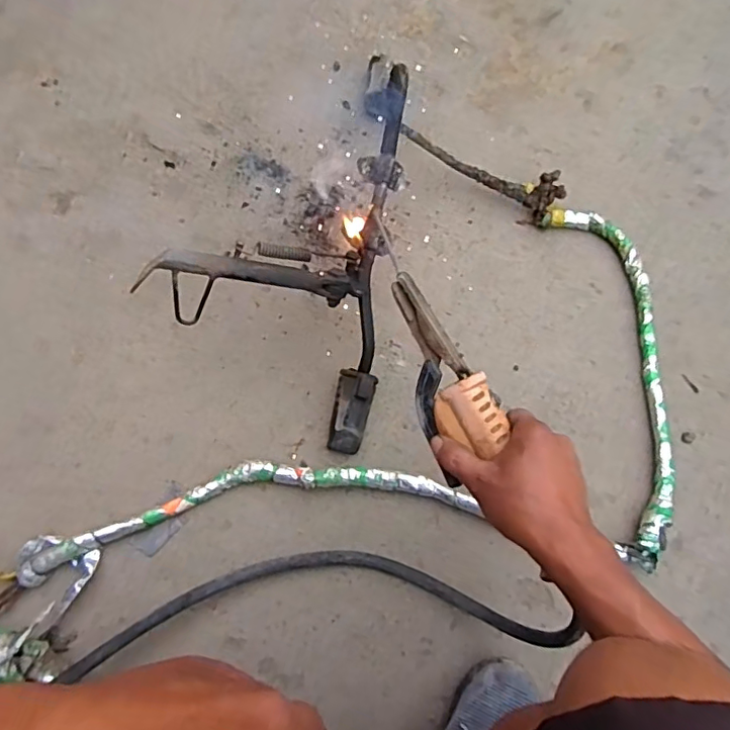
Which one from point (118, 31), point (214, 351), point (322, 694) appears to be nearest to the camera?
point (322, 694)

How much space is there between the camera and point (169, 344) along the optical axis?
678 mm

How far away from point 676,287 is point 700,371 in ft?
0.367

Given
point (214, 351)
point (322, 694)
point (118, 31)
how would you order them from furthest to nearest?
point (118, 31), point (214, 351), point (322, 694)

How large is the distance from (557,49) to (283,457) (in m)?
0.690

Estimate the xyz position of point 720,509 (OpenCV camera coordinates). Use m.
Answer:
(0.402, 0.163, 0.641)

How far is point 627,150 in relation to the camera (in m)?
0.770

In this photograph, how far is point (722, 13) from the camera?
82.9 cm

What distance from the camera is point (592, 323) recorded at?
0.708 m

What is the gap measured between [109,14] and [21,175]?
0.895ft

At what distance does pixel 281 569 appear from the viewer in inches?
23.53

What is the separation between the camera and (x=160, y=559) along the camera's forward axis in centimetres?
61.2

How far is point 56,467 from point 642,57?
94.6 centimetres

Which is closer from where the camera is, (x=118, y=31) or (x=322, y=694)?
(x=322, y=694)

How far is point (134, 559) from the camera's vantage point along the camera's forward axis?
23.98 inches

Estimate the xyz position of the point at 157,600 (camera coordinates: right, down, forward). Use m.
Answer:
(-0.220, 0.249, 0.600)

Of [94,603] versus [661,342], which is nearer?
[94,603]

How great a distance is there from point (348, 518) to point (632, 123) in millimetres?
653

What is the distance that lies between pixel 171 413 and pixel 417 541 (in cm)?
31.7

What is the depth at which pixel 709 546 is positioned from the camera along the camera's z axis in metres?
0.627

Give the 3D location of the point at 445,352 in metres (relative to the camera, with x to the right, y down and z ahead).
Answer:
(0.069, -0.011, 0.483)

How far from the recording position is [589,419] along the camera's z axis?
67.3 centimetres
